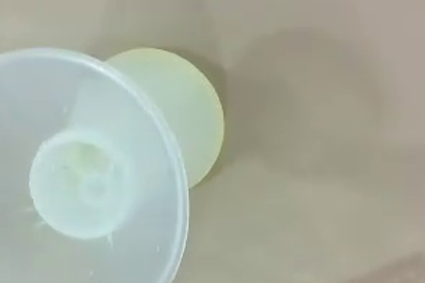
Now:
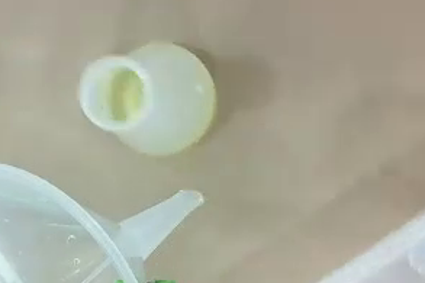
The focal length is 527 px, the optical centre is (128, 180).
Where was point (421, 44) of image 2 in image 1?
out of view
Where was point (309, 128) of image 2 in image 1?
[331, 189]
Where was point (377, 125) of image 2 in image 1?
[414, 200]
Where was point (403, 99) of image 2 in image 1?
out of view
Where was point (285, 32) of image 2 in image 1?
[327, 61]
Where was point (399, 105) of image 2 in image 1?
out of view
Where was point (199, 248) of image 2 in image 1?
out of view
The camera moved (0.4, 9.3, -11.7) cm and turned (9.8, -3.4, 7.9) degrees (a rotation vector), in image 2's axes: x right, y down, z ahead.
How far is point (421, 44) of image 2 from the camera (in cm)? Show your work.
Match in image 1: out of view, so can't triangulate
Depth by eye ≈ 42.6 cm
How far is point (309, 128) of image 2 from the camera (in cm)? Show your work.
Match in image 1: (331, 189)
Lens distortion: too large to triangulate
Depth by eye ≈ 46.3 cm
